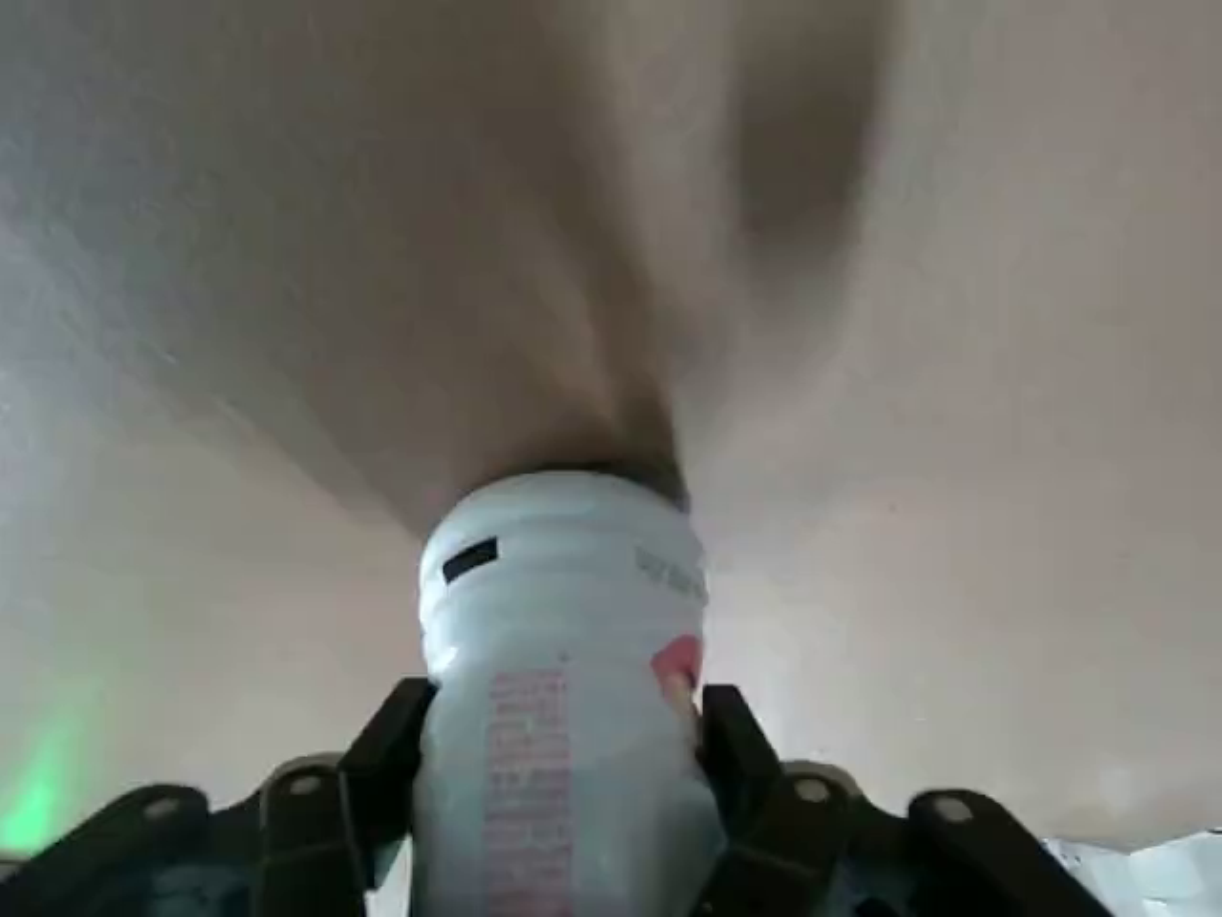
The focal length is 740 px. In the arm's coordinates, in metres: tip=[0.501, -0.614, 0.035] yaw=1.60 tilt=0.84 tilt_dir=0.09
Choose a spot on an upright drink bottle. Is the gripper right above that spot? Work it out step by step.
Upright drink bottle: pixel (558, 726)
Where the gripper would land: (569, 546)
Offset right in the picture ~ -0.001 m
Offset up in the picture ~ 0.041 m, after correcting for the viewing angle (in raw pixels, the point is below the landing spot)
Picture right, in the arm's axes = (cos(yaw), sin(yaw)) = (cos(1.60), sin(1.60)) = (-0.029, 1.000)
Picture up, in the arm's axes = (-sin(yaw), cos(yaw)) = (-1.000, -0.029)
Move = offset right * picture right + offset up * picture up = -0.001 * (-0.029, 1.000) + 0.041 * (-1.000, -0.029) = (-0.041, -0.002) m
New position = tip + move = (0.501, -0.614) + (-0.041, -0.002) = (0.460, -0.616) m
Distance to move = sqrt((-0.041)**2 + (-0.002)**2) = 0.041 m
Lined up (within 0.02 m)? 0.041 >= 0.02, so no
